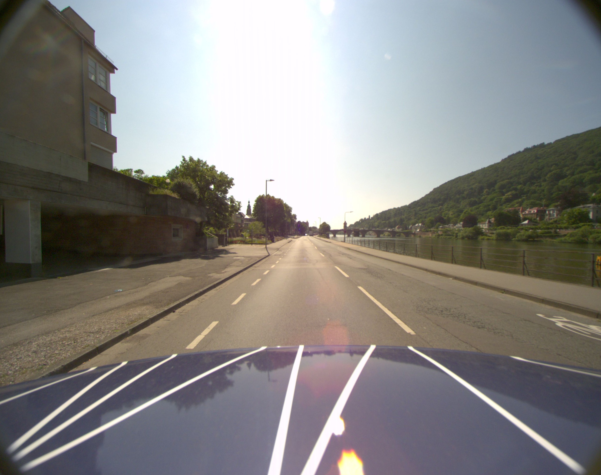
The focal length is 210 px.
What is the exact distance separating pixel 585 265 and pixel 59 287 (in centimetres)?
1626

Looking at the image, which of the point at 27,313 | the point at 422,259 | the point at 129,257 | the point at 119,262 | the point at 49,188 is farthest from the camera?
the point at 422,259

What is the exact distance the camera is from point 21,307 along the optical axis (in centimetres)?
473

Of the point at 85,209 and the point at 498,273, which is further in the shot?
the point at 498,273

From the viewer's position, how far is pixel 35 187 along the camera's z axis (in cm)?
700

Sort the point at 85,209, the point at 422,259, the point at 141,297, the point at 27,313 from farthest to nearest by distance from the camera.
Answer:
the point at 422,259 > the point at 85,209 > the point at 141,297 > the point at 27,313

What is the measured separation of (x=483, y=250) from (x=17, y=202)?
1810 cm

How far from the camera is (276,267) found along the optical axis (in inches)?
472

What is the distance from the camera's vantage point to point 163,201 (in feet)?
40.5

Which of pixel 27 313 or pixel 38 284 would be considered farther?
pixel 38 284

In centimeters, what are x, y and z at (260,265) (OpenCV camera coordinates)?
(-246, 173, 1322)

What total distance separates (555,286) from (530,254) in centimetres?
147

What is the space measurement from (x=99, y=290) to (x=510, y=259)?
15082mm

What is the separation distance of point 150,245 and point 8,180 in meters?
7.46

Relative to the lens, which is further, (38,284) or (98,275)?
(98,275)

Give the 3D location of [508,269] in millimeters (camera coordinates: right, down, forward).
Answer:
(8980, 1389, 9055)

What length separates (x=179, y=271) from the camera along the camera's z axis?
9.61 m

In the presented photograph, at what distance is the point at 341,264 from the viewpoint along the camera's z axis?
42.2 feet

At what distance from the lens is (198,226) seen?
18.9 m

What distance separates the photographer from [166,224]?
14379 mm

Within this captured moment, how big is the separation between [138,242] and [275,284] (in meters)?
10.5

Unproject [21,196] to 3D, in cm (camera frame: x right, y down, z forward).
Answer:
(-869, -126, 667)

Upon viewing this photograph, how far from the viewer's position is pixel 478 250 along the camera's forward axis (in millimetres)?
10562
